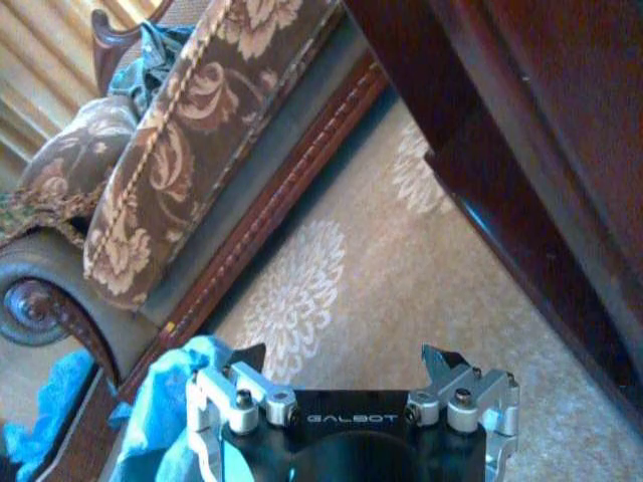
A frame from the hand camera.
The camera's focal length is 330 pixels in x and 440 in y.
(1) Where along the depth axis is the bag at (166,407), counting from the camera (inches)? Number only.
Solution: 17.0
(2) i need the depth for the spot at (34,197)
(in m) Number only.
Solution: 0.913
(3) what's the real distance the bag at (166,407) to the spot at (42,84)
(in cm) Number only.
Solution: 249.9
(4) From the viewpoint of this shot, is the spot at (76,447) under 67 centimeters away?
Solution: no
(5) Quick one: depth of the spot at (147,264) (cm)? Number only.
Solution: 86.6
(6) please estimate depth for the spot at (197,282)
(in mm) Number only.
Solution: 1007
